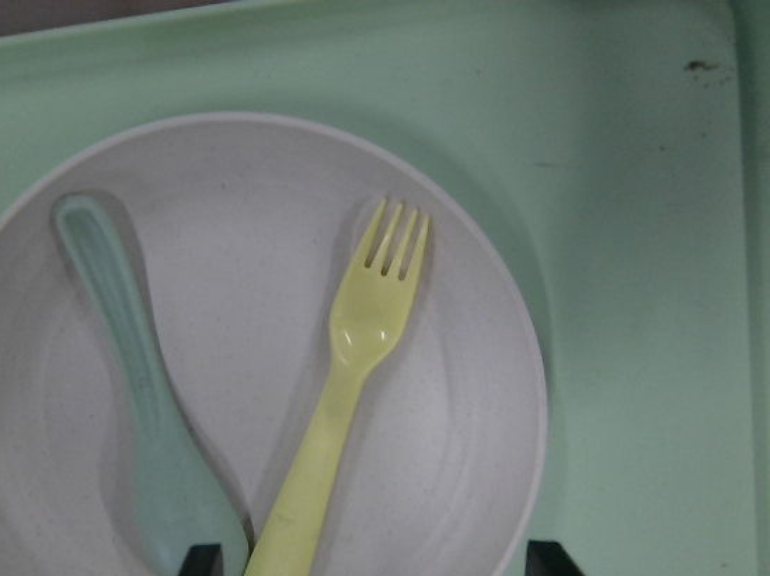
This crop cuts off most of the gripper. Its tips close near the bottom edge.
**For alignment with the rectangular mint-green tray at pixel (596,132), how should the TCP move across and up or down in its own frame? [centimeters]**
8.0 centimeters to the right, 12.1 centimeters up.

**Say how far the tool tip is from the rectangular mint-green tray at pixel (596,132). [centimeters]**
16.3 centimeters.

